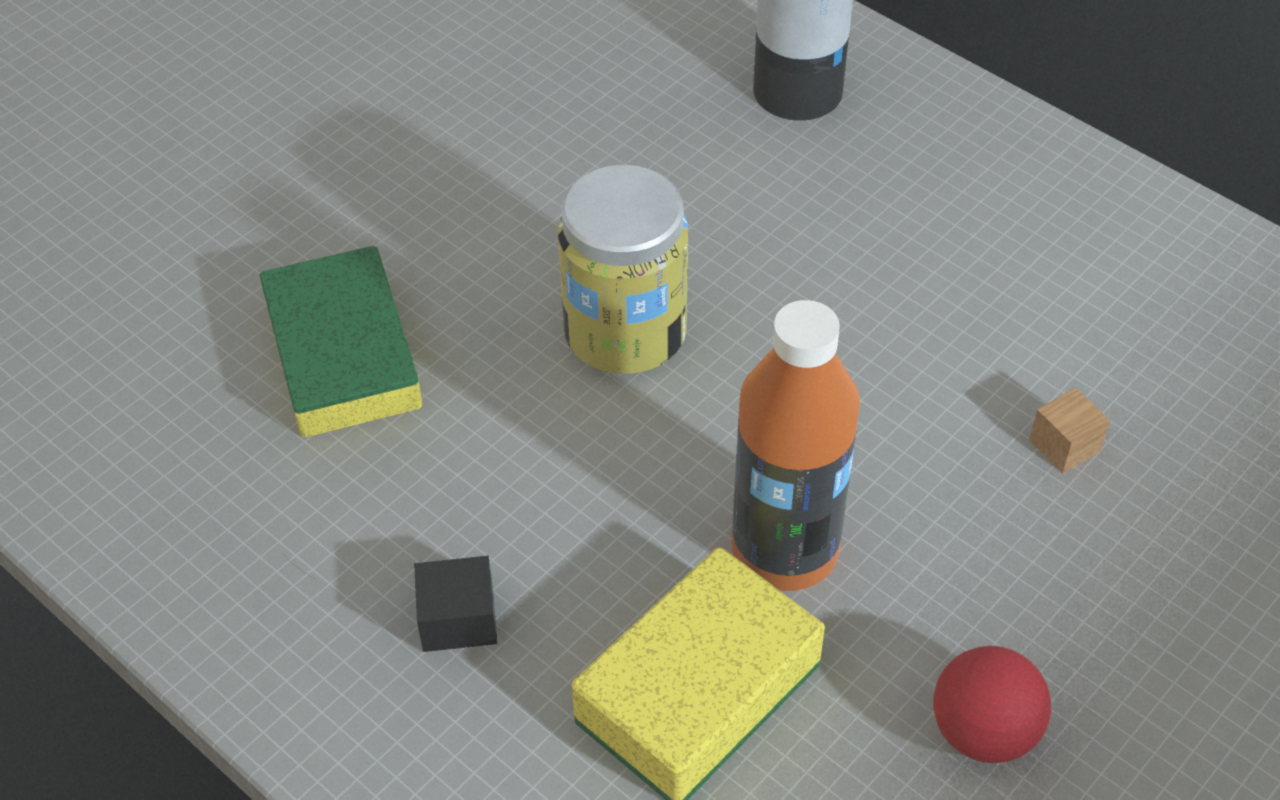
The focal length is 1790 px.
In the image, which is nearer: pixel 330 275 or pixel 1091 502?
pixel 1091 502

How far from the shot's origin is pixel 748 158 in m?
1.155

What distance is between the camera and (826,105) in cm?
117.3

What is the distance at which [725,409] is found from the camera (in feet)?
3.368

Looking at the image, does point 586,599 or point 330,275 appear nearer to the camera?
point 586,599

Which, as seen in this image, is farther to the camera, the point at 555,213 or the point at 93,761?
the point at 93,761

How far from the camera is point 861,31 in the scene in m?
1.232

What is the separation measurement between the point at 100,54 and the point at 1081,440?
707mm

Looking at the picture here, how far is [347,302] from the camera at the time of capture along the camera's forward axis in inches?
41.03

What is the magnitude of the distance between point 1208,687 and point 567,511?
34.8 cm

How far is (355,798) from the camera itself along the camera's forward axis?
2.879 ft

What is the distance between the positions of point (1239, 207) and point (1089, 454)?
23.2 centimetres

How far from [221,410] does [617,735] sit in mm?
322

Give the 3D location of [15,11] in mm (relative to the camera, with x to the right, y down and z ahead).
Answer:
(-437, -272, 1253)

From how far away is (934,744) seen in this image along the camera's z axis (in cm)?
89.3

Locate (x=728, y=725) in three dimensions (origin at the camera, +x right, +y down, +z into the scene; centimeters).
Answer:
(4.2, 15.6, 85.9)

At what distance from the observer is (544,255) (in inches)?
43.43

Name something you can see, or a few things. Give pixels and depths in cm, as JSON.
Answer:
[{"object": "block", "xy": [1069, 430], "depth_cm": 97.9}, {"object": "sponge", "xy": [697, 675], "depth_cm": 87.4}]
